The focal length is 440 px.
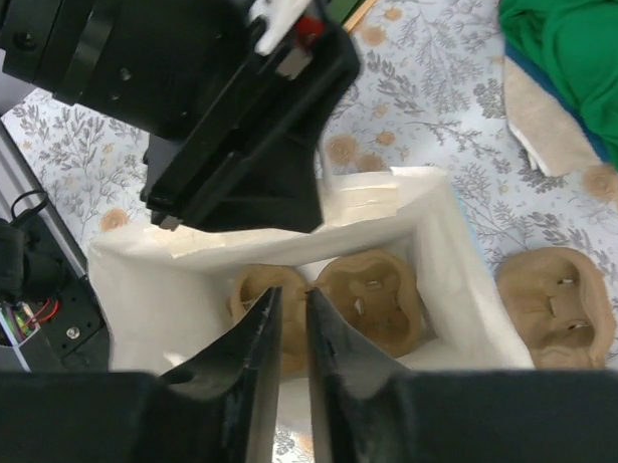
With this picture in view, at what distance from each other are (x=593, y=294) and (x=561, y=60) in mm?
236

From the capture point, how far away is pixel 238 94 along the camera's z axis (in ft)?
0.44

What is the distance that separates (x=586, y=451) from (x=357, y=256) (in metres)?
0.41

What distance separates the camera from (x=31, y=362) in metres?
0.52

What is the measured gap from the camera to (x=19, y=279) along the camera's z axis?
1.467 feet

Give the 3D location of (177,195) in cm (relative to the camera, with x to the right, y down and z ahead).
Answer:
(-5.1, -1.4, 16.6)

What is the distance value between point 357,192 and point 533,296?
27.7 centimetres

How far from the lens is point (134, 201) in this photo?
0.56 m

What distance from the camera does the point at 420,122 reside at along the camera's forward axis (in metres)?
0.53

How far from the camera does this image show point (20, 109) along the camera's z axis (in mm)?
619

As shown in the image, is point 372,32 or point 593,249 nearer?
point 593,249

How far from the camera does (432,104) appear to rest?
1.735 ft

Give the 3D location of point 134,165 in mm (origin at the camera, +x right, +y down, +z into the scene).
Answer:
(-232, -88, 570)

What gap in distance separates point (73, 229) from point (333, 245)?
0.37 metres

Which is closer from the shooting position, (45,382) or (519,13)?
(45,382)

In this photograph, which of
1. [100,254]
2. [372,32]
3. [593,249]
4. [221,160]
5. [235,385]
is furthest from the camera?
[372,32]

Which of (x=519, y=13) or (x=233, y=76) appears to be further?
(x=519, y=13)

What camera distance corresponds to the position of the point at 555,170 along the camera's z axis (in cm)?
47.2

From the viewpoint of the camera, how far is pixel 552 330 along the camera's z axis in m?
0.44

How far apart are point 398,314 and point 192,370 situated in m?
0.38

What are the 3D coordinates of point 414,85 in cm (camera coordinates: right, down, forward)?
(12.9, -17.9, 53.8)

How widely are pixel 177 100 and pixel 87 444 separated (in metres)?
0.13

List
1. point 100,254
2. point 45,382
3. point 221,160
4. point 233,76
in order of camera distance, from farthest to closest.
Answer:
point 100,254
point 221,160
point 233,76
point 45,382
